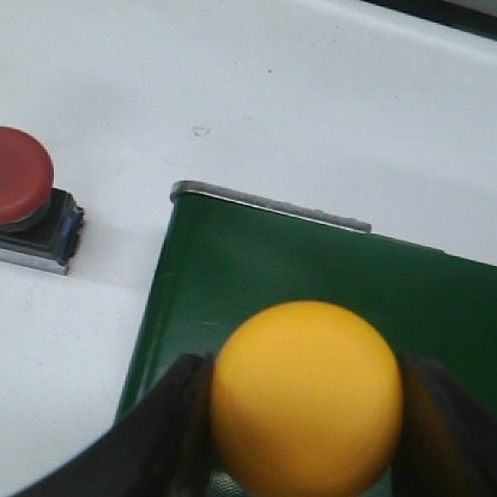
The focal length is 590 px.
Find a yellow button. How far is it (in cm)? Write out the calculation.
Pixel: (308, 388)
Edges: (211, 405), (401, 405)
Size in the image = 401 − 211 = 190 px
True size ≈ 3.8 cm
Distance = focal length × true size ÷ size in the image = 590 × 3.8 ÷ 190 = 11.8 cm
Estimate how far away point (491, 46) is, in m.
0.38
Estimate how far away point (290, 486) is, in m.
0.11
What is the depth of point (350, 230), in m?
0.24
